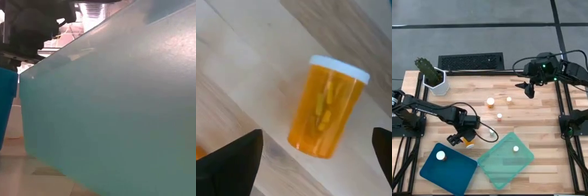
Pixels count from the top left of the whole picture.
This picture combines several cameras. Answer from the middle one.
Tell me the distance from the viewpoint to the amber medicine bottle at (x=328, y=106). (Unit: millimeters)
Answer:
~127 millimeters
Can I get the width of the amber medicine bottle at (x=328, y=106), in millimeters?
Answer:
~37 millimeters
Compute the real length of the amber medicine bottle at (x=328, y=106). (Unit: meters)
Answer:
~0.069 meters
